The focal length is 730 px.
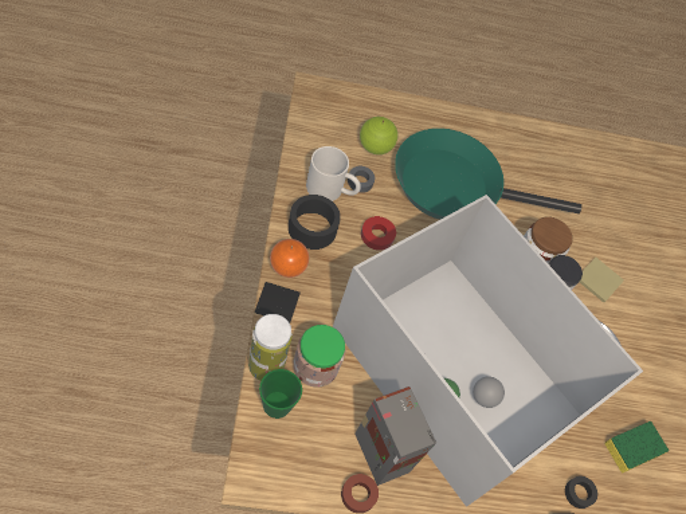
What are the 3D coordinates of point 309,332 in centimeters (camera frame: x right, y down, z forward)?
(-5.7, 12.8, 123.7)

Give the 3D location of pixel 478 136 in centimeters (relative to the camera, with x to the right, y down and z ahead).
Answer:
(31.2, -27.7, 167.6)

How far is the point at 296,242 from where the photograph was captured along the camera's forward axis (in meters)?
1.37

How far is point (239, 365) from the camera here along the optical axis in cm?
211.4

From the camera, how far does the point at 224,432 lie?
200.3 cm

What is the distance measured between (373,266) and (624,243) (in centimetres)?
67.5

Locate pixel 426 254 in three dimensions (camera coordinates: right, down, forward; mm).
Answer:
(154, -5, 1344)

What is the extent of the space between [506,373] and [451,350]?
0.11 metres

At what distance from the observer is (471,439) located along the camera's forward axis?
3.601 ft

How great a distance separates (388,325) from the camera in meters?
1.16

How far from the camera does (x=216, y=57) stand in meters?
2.73

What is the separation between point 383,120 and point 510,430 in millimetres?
681

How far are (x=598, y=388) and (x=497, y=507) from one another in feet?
0.90

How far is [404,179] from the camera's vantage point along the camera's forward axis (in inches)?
61.76

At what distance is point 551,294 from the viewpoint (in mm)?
1264

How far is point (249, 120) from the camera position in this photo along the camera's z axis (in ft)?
8.54
